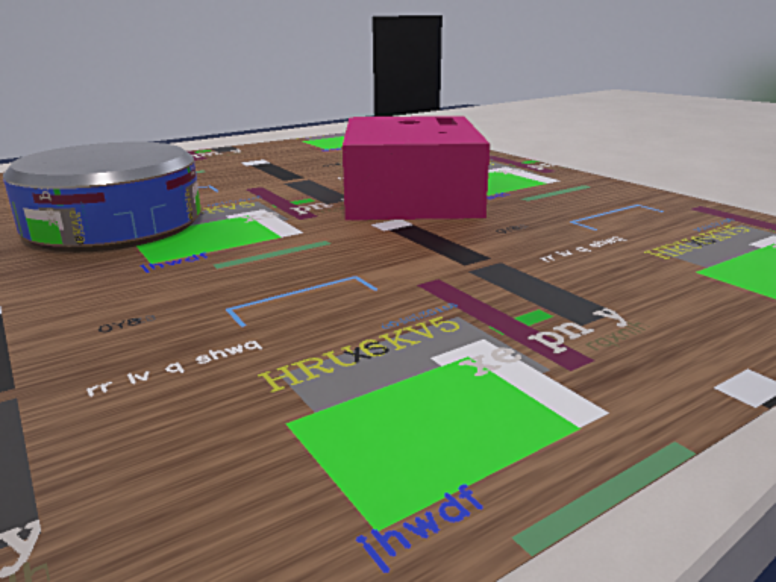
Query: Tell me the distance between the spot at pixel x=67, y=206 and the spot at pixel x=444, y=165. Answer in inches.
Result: 6.8 in
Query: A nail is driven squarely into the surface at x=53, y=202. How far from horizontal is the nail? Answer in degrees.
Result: 0 deg
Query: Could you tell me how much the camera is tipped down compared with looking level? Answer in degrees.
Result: 24 deg
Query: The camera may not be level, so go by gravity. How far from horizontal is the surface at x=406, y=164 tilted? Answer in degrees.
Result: 90 deg
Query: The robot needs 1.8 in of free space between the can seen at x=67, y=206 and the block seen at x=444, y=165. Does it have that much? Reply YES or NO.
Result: YES
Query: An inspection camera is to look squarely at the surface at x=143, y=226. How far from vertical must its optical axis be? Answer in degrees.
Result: 90 deg
